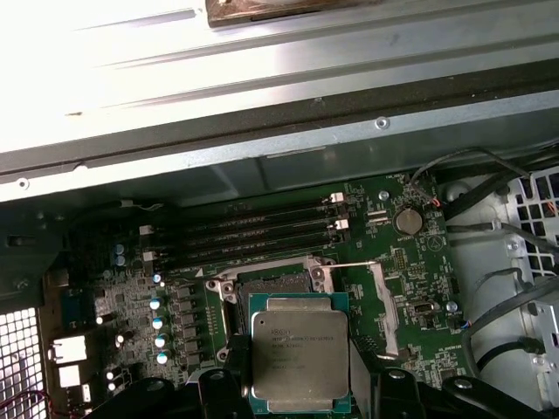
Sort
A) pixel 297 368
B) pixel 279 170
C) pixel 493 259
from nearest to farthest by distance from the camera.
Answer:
pixel 297 368, pixel 279 170, pixel 493 259

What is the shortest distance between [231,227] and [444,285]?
0.570 feet

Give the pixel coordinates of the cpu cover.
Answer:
(383, 297)

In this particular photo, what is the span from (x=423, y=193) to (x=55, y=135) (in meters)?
0.315

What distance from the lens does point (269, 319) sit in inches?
5.89

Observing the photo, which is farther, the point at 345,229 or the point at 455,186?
the point at 455,186

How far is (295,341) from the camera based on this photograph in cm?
14.9

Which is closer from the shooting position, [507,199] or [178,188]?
[178,188]

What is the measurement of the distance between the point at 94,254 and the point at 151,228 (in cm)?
5.8

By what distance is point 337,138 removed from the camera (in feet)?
0.427

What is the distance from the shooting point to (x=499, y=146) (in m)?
0.240

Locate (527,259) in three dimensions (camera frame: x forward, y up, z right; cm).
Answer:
(27.6, -3.7, 20.0)

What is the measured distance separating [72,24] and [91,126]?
0.097 metres

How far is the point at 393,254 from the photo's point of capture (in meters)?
0.272

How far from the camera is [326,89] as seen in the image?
0.298 meters

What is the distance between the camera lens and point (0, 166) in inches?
5.14

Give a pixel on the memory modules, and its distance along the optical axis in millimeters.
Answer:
(254, 231), 274 millimeters

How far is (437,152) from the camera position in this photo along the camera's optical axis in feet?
0.757

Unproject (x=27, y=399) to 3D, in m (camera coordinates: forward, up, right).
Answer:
(0.221, -0.120, -0.163)
